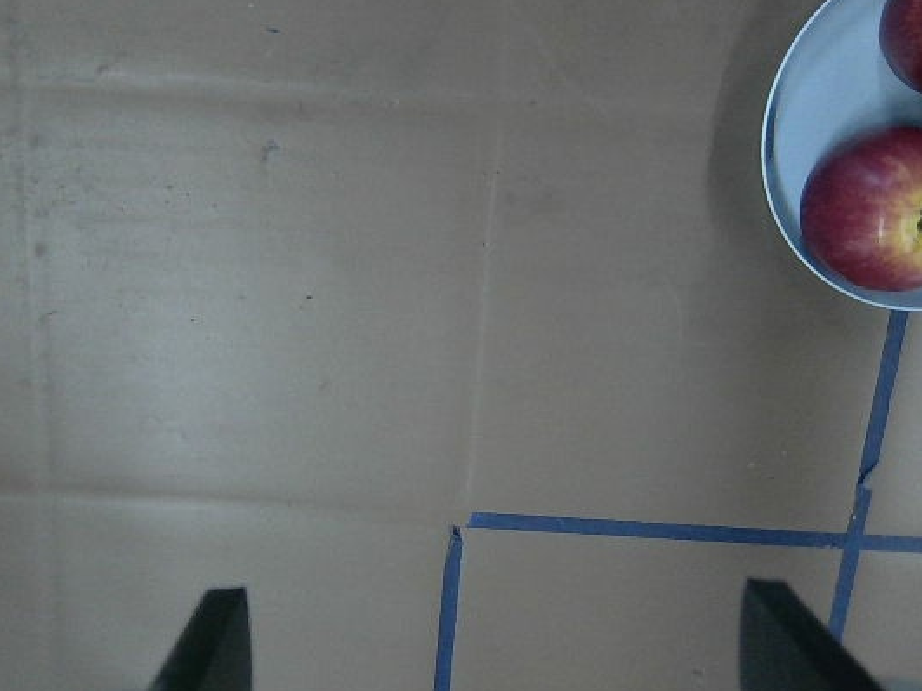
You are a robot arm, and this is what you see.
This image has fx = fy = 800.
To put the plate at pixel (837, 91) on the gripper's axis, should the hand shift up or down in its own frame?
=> up
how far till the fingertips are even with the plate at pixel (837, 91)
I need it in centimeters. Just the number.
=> 27.0
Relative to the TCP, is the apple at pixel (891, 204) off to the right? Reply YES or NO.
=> YES
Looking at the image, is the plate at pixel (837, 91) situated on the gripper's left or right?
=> right
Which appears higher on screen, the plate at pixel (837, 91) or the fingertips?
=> the plate at pixel (837, 91)
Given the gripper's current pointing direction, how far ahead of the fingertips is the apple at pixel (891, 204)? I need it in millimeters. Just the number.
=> 212
